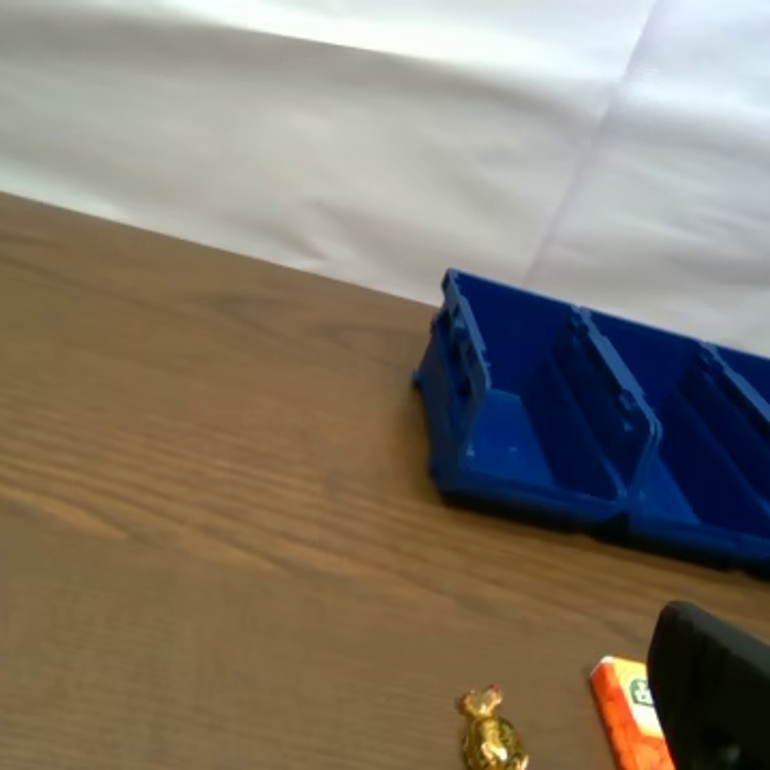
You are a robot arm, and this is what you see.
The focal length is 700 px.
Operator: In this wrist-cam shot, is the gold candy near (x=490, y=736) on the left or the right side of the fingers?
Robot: The side of the gripper that the gold candy near (x=490, y=736) is on is the right.
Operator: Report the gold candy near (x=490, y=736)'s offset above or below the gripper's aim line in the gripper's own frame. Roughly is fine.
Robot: In the end effector frame, the vertical misalignment between the approach axis and the gold candy near (x=490, y=736) is 165 millimetres down.
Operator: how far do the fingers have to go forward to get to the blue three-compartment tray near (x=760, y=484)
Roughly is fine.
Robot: The approach-axis offset between the TCP and the blue three-compartment tray near (x=760, y=484) is 280 millimetres.
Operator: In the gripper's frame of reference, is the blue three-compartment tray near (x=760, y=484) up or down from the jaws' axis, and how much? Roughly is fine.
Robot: The up/down offset of the blue three-compartment tray near (x=760, y=484) from the tool axis, in the tool frame, is 157 millimetres down.
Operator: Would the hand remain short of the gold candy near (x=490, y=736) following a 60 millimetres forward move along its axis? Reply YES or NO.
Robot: YES
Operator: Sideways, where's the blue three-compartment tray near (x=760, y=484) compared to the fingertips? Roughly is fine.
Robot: Centering the tool tip on the blue three-compartment tray near (x=760, y=484) calls for a sideways translation of 250 millimetres right.
